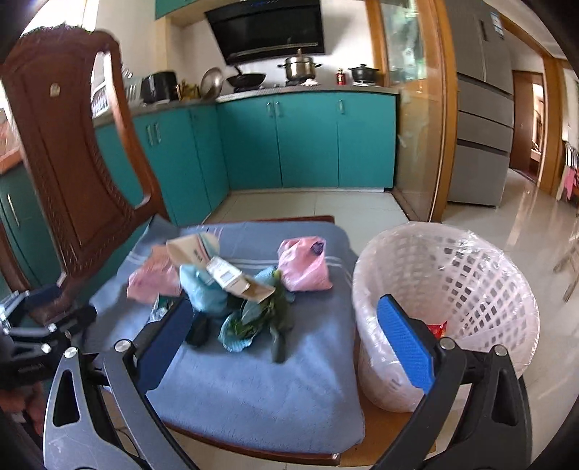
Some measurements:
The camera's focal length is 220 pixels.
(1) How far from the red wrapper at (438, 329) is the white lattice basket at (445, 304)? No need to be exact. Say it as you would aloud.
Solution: five centimetres
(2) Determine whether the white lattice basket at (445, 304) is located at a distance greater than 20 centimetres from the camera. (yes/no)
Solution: yes
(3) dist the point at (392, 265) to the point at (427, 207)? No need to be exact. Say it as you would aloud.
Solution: ninety-one centimetres
